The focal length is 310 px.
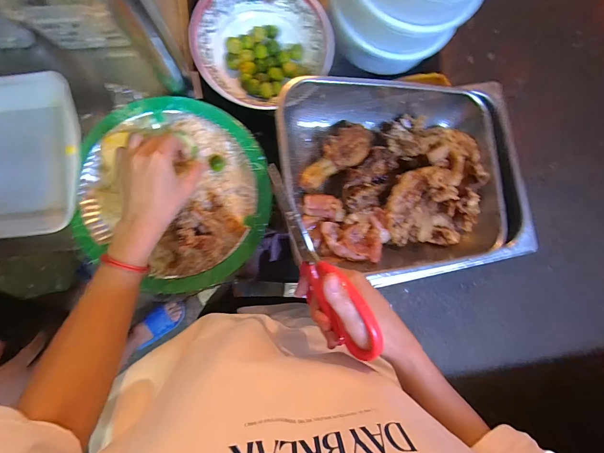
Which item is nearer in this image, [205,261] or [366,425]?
[366,425]

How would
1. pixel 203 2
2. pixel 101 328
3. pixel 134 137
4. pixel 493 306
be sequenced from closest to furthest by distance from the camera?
pixel 101 328 → pixel 134 137 → pixel 203 2 → pixel 493 306

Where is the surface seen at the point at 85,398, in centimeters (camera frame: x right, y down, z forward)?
(-18.2, 14.4, 26.2)

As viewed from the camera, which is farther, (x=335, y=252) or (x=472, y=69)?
(x=472, y=69)

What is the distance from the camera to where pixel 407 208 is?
1.383ft

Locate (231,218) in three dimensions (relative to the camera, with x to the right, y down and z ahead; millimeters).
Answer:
(-96, -11, 426)

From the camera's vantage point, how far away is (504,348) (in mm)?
1506

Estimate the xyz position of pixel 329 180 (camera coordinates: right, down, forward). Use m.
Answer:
(0.039, -0.065, 0.440)

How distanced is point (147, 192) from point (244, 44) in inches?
12.37

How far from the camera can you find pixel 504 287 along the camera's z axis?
1.35 m

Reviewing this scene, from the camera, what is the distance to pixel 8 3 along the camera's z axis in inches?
14.12

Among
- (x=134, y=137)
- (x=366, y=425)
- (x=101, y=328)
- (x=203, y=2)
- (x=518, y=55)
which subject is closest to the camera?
(x=366, y=425)

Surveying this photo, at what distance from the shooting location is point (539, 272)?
130.5 centimetres

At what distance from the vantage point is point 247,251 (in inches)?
16.91

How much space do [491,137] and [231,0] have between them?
17.53 inches

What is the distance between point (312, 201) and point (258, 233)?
87mm

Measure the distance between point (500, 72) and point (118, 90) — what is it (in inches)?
56.50

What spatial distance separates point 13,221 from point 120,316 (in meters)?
0.25

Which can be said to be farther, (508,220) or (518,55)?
(518,55)

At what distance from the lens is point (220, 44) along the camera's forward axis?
48.6 centimetres

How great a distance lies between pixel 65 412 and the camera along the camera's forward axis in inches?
9.78

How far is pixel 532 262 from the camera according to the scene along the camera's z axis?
128.9 cm

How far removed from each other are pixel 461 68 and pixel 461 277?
34.87 inches
